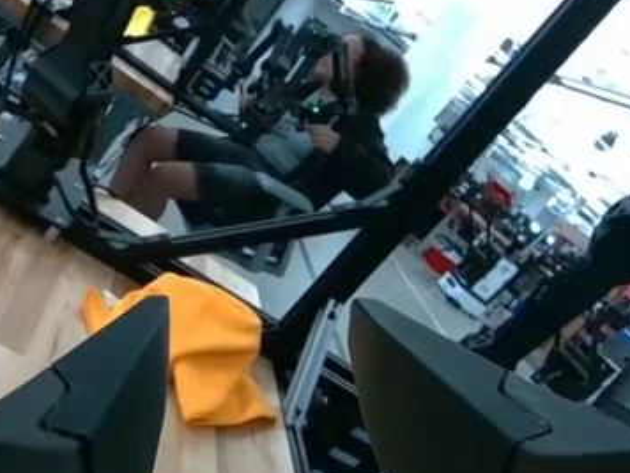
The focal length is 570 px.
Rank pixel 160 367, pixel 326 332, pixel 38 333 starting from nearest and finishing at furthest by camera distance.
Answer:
1. pixel 160 367
2. pixel 38 333
3. pixel 326 332

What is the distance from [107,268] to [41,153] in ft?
0.476

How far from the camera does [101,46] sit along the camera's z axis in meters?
0.506

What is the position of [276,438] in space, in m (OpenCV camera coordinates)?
(-0.040, 0.206, 0.590)

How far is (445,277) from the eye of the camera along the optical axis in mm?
5834

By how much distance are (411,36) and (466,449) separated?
5376mm

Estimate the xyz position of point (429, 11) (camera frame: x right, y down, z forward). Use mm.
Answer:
(937, -1893, 5000)

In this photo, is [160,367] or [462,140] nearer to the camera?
[160,367]

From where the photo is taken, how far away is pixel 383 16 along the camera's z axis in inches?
200.71

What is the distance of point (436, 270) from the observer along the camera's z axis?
5915 mm

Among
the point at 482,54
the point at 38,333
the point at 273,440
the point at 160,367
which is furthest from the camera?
the point at 482,54

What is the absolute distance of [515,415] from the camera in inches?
2.69

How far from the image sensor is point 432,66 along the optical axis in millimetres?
5018

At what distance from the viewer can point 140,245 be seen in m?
0.629

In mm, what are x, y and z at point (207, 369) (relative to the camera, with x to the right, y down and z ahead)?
(-103, 127, 541)

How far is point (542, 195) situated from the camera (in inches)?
209.10

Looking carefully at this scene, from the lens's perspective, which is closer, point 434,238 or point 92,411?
point 92,411

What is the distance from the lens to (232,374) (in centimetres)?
55.8

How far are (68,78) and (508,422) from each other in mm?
544

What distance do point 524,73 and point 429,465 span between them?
59.6cm

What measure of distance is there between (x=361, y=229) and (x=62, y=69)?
36.3cm

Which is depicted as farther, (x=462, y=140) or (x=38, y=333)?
(x=462, y=140)

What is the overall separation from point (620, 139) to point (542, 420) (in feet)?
17.835
